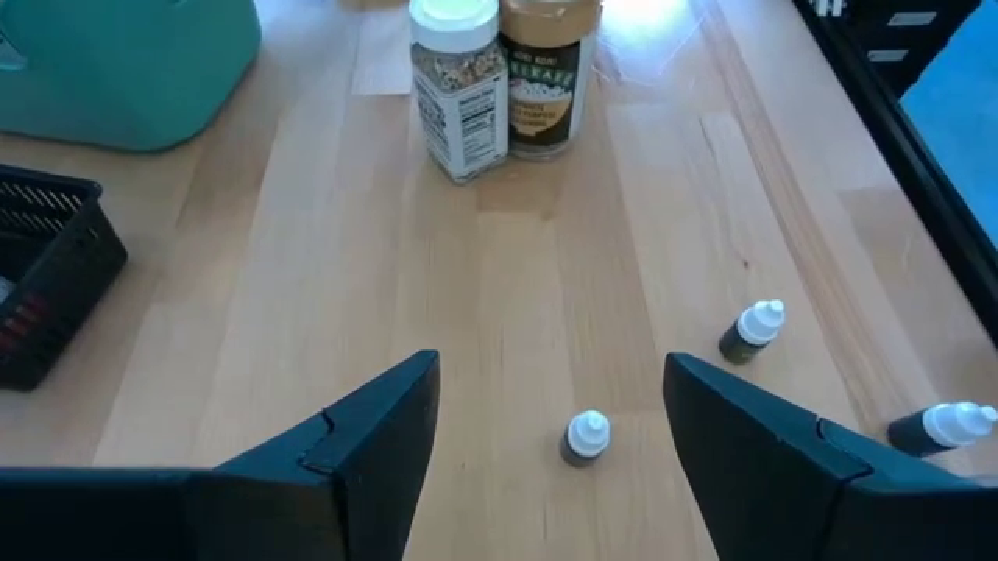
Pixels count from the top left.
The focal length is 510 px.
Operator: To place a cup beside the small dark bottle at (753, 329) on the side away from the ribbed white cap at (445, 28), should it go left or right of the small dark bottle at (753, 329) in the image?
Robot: right
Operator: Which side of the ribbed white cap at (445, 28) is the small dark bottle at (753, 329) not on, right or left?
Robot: left
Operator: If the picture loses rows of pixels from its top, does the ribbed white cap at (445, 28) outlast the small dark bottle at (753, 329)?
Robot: no
